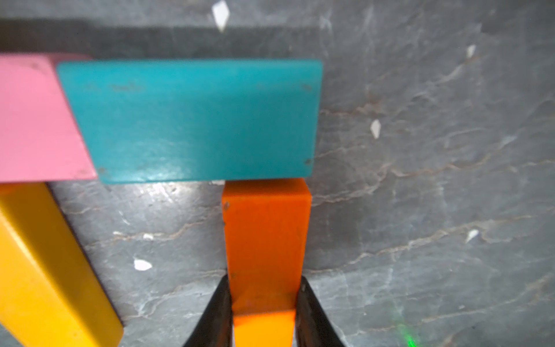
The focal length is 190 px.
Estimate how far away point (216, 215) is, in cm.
8.0
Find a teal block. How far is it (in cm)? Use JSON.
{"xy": [172, 119], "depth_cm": 5.0}
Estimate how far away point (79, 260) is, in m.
0.08
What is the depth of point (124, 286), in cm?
9.4
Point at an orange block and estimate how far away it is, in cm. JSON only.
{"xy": [266, 206], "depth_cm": 6.4}
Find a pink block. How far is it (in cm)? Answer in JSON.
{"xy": [43, 149], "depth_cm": 5.0}
